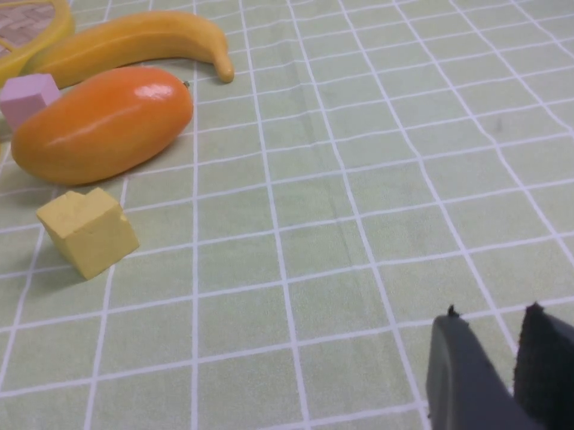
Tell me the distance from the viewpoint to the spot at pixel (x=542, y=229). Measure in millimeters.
290mm
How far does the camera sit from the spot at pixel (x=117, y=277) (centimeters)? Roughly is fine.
30cm
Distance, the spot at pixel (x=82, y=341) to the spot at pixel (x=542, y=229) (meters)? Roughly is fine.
0.25m
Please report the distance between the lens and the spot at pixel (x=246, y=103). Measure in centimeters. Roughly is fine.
42cm
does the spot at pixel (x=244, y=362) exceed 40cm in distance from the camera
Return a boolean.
false
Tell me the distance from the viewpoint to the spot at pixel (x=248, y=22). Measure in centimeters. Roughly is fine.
53cm
